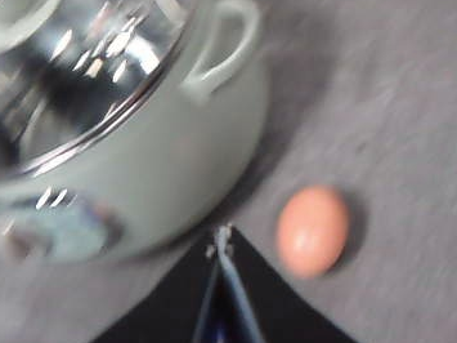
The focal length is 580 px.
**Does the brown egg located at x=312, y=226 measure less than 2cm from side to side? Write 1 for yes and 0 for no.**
0

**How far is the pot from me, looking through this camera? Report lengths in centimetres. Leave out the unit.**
54.1

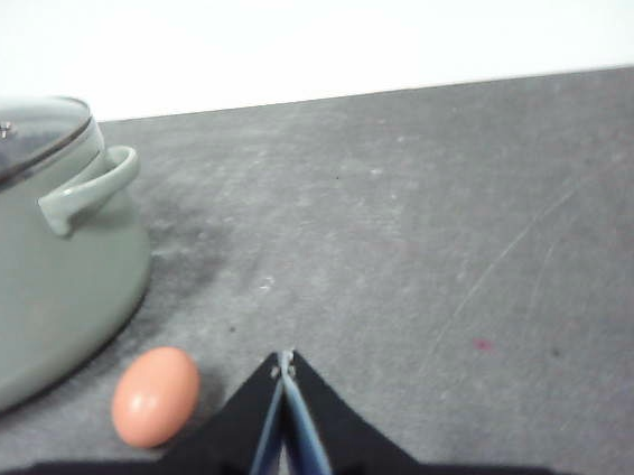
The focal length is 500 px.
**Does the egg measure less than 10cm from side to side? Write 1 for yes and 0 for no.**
1

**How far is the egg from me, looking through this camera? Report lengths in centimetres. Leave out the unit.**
26.4

